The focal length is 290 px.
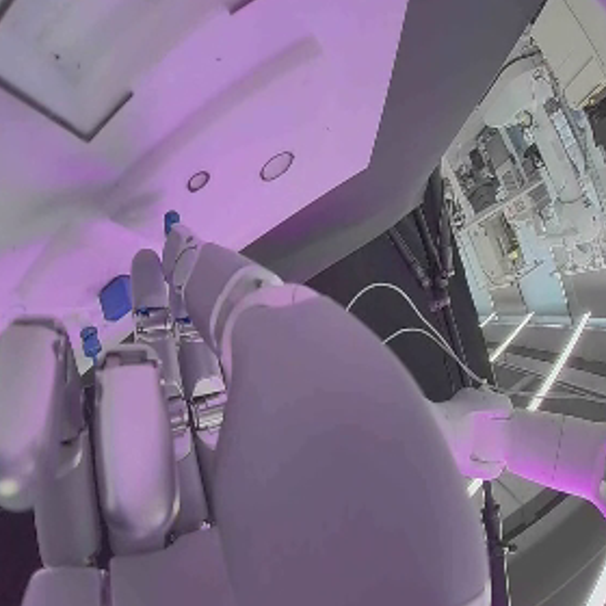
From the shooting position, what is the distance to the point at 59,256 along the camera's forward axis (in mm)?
113

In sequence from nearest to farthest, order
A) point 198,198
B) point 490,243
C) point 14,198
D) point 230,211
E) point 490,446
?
point 14,198 → point 198,198 → point 230,211 → point 490,446 → point 490,243

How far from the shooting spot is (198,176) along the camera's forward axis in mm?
137

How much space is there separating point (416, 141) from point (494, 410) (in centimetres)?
34.7

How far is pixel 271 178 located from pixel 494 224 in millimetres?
3904

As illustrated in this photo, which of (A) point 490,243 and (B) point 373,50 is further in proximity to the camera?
(A) point 490,243

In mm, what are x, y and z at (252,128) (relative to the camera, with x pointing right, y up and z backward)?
(-23, 68, -132)

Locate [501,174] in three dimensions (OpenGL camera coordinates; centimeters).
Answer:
(228.3, 121.5, -288.6)

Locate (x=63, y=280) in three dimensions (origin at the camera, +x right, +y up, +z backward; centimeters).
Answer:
(-13.2, 1.4, -12.8)

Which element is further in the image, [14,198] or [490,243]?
[490,243]

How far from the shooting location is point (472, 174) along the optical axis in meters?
3.147

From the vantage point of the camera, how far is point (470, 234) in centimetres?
336.4

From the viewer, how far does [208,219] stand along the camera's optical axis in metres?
0.182

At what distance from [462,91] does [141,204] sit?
272 mm

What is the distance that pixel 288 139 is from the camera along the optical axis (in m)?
0.160

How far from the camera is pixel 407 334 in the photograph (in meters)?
0.695

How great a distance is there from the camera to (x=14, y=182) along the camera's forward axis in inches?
2.67

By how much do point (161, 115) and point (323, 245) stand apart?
0.389 m

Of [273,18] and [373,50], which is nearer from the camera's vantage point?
[273,18]

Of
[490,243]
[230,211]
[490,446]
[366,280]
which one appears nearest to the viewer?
[230,211]

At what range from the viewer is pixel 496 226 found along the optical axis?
10.433 ft

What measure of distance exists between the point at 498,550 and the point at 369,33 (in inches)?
30.40

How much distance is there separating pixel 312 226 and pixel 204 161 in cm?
22.8
